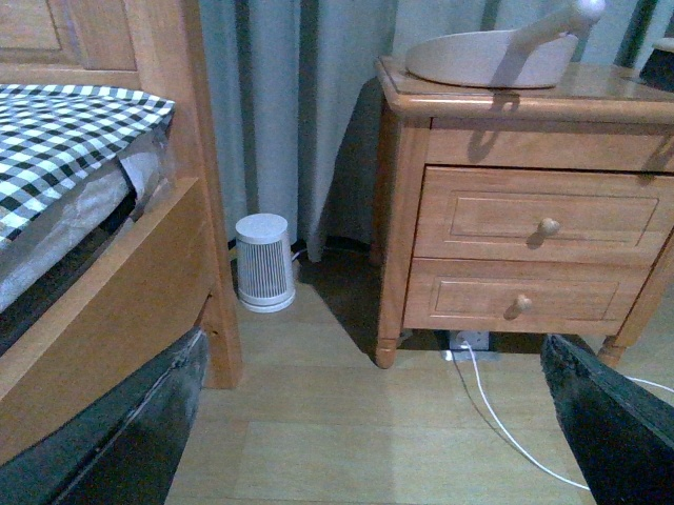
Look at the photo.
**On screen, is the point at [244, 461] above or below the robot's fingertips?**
In the photo, the point at [244, 461] is below the robot's fingertips.

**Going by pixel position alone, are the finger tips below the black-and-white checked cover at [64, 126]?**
Yes.

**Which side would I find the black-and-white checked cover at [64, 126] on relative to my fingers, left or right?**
The black-and-white checked cover at [64, 126]? left.

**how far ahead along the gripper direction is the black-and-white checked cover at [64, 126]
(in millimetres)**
I'd say 301mm.

